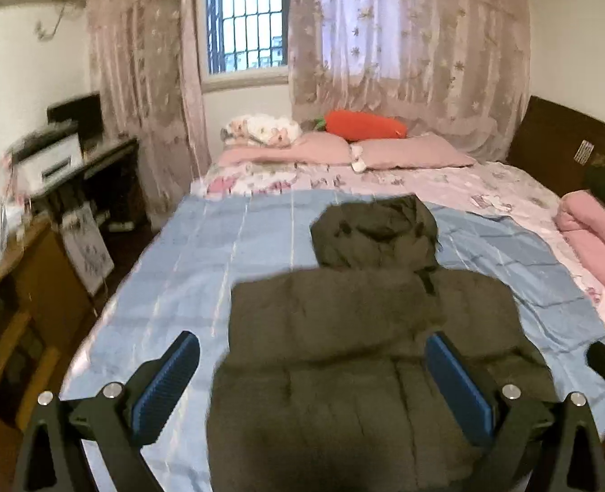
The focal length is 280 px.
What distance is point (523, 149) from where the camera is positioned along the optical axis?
140.0cm

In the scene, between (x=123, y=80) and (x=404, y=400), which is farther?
(x=123, y=80)

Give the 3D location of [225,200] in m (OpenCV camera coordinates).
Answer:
(-0.290, -0.170, 1.006)

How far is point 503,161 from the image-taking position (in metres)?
1.560

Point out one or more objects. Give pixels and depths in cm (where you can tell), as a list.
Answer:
- dark olive puffer jacket (356, 351): 41.5 cm
- wooden desk (1, 292)
- dark headboard (581, 148)

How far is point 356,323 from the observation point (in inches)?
17.22

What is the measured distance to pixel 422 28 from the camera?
115.3 centimetres

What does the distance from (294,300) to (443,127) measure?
1.636m

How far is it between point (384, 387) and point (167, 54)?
73.26 inches

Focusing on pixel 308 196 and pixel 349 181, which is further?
pixel 349 181

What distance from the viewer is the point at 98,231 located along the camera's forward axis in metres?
1.290

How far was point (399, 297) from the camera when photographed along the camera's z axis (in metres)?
0.462

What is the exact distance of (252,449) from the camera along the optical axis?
0.288 metres

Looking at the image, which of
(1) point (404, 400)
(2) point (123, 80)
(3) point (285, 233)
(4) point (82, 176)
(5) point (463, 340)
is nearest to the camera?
(1) point (404, 400)

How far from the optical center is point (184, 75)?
1.341 metres

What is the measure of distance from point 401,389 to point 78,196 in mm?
1731

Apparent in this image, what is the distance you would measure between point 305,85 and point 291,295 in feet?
4.525

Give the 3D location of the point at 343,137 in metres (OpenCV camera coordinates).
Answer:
(0.229, -0.614, 1.476)
